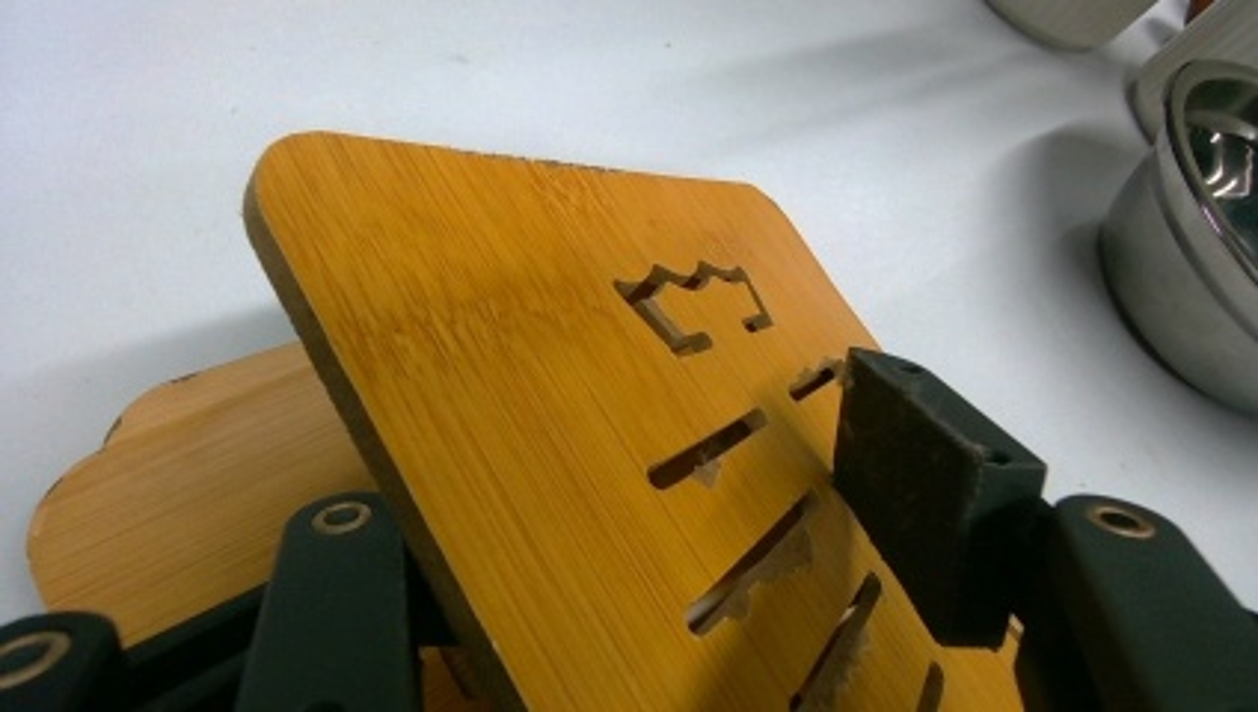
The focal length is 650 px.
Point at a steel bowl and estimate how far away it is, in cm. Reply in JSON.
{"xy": [1182, 223], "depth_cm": 17.8}
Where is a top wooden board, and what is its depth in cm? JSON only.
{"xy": [565, 318], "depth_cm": 7.9}
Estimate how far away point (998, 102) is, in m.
0.246
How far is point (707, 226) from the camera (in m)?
0.123
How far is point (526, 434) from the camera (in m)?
0.067
